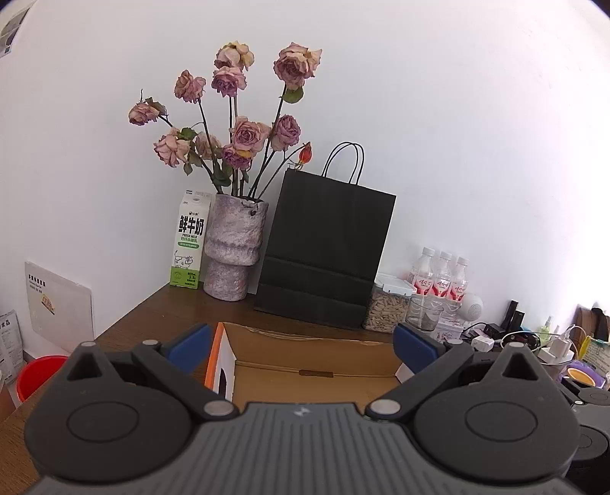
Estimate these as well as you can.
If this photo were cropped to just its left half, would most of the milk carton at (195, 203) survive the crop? yes
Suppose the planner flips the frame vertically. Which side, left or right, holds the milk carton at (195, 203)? left
